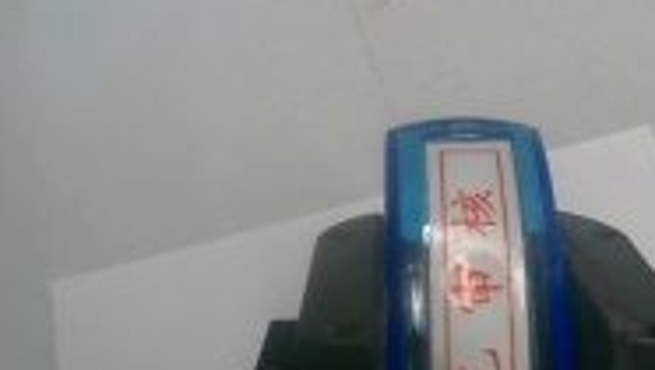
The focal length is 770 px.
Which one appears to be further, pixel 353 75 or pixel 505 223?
pixel 353 75

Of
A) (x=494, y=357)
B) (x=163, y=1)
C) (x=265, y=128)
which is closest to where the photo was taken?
(x=494, y=357)

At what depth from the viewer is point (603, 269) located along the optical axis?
84mm

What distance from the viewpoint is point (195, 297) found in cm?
17.7

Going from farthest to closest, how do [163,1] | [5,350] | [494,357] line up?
[163,1] > [5,350] > [494,357]

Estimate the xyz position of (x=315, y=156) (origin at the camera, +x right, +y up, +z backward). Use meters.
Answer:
(-0.003, 0.007, -0.192)

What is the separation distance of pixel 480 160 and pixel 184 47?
0.140 m

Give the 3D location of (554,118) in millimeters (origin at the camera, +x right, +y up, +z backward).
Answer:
(57, 17, -189)

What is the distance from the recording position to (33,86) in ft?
0.699

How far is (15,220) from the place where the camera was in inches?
7.61

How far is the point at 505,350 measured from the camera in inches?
3.14

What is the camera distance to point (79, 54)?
216mm

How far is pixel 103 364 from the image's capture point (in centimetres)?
17.2

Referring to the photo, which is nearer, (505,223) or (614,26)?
(505,223)

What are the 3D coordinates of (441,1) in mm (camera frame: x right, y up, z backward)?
(32, 50, -211)

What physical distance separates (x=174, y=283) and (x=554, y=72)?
108mm

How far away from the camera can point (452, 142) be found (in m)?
0.091

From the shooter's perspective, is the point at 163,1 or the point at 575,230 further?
the point at 163,1

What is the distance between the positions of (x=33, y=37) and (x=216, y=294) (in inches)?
3.81

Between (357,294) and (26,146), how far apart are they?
14.5cm

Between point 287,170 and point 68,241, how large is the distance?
0.055 metres

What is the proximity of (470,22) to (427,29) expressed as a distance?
12 millimetres

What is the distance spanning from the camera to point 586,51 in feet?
0.647
